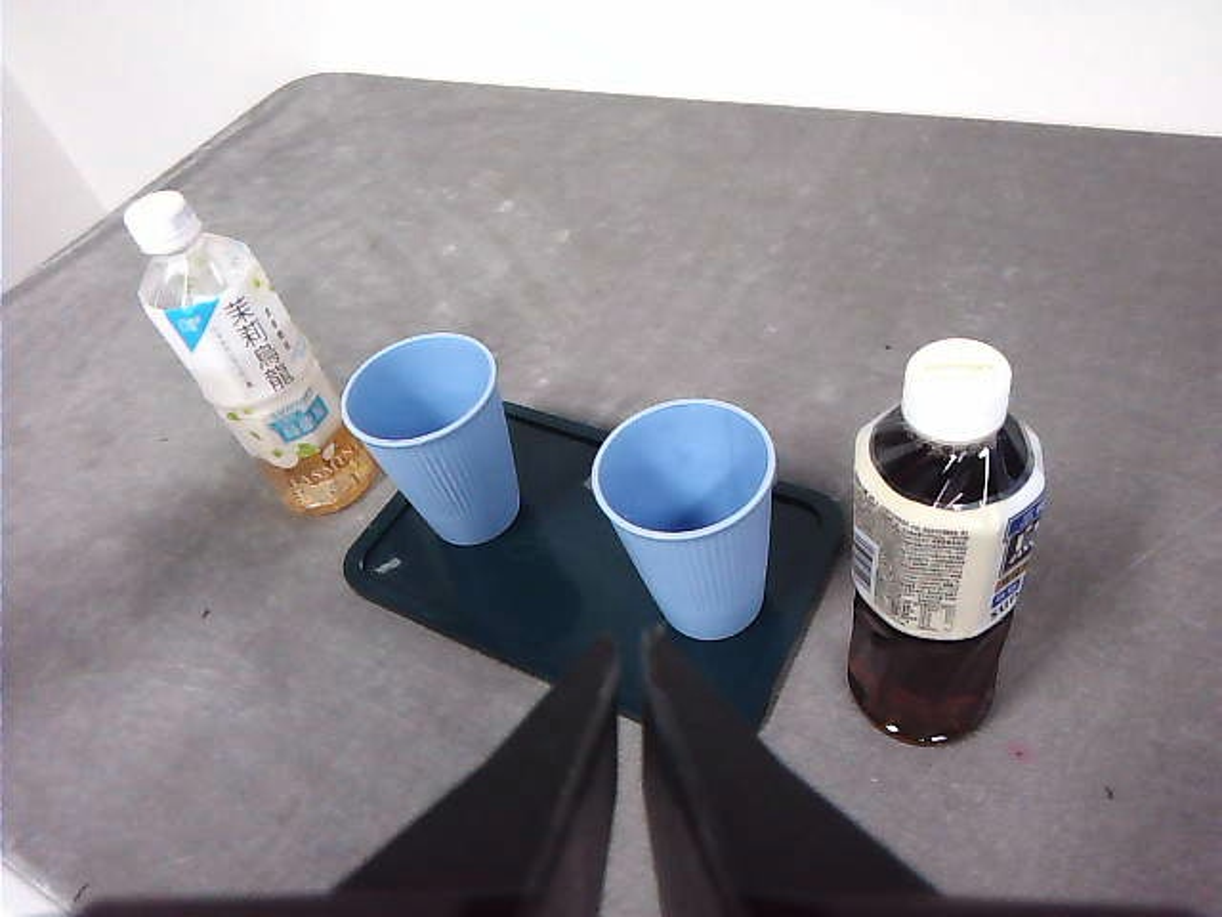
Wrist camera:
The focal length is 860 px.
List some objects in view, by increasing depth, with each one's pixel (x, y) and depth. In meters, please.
1. dark bottle with white cap: [949, 497], 0.274 m
2. dark bottle with white cap: [209, 297], 0.426 m
3. blue plastic cup: [684, 488], 0.442 m
4. black tray: [531, 598], 0.480 m
5. blue plastic cup: [428, 409], 0.497 m

